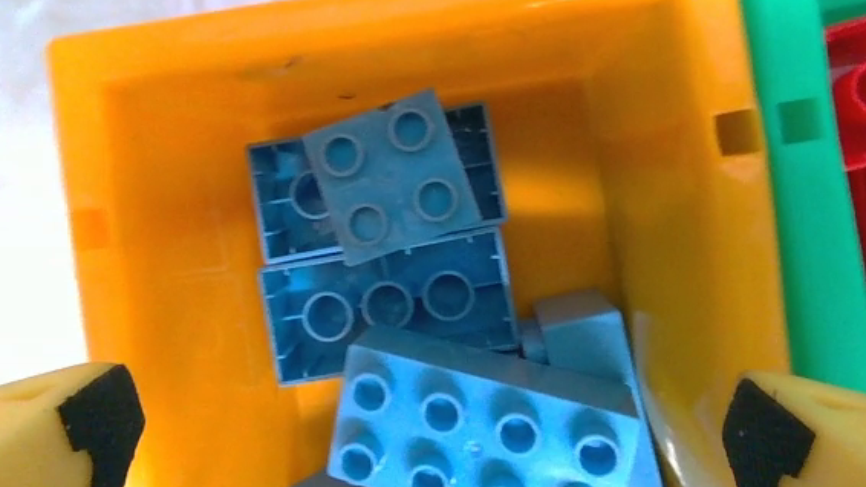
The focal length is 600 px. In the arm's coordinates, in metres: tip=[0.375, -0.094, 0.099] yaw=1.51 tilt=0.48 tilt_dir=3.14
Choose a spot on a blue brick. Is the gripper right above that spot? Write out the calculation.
Blue brick: pixel (442, 288)
Going straight down, the gripper lands at: (434, 334)
Offset right in the image ≈ 0.001 m
Offset up in the image ≈ 0.009 m
Image right, in the arm's axes = (cos(yaw), sin(yaw)) = (cos(1.51), sin(1.51)) = (0.061, 0.998)
Image up, in the arm's axes = (-sin(yaw), cos(yaw)) = (-0.998, 0.061)
Move = offset right × image right + offset up × image up = 0.001 × (0.061, 0.998) + 0.009 × (-0.998, 0.061) = (-0.009, 0.002) m
Target = tip + move = (0.375, -0.094) + (-0.009, 0.002) = (0.366, -0.092) m
Distance to move = √((-0.009)² + 0.002²) = 0.009 m
Lined up (within 0.02 m)? 0.009 < 0.02, so yes
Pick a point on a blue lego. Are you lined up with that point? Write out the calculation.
Blue lego: pixel (514, 444)
Going straight down, the gripper lands at: (434, 334)
Offset right in the image ≈ 0.017 m
Offset up in the image ≈ -0.021 m
Image right, in the arm's axes = (cos(yaw), sin(yaw)) = (cos(1.51), sin(1.51)) = (0.061, 0.998)
Image up, in the arm's axes = (-sin(yaw), cos(yaw)) = (-0.998, 0.061)
Move = offset right × image right + offset up × image up = 0.017 × (0.061, 0.998) + (-0.021) × (-0.998, 0.061) = (0.022, 0.016) m
Target = tip + move = (0.375, -0.094) + (0.022, 0.016) = (0.397, -0.078) m
Distance to move = √(0.022² + 0.016²) = 0.027 m
Lined up (within 0.02 m)? 0.027 ≥ 0.02, so no
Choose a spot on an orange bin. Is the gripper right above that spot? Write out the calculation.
Orange bin: pixel (603, 54)
Going straight down, the gripper lands at: (434, 334)
Offset right in the image ≈ 0.039 m
Offset up in the image ≈ 0.065 m
Image right, in the arm's axes = (cos(yaw), sin(yaw)) = (cos(1.51), sin(1.51)) = (0.061, 0.998)
Image up, in the arm's axes = (-sin(yaw), cos(yaw)) = (-0.998, 0.061)
Move = offset right × image right + offset up × image up = 0.039 × (0.061, 0.998) + 0.065 × (-0.998, 0.061) = (-0.062, 0.043) m
Target = tip + move = (0.375, -0.094) + (-0.062, 0.043) = (0.313, -0.051) m
Distance to move = √((-0.062)² + 0.043²) = 0.075 m
Lined up (within 0.02 m)? 0.075 ≥ 0.02, so no
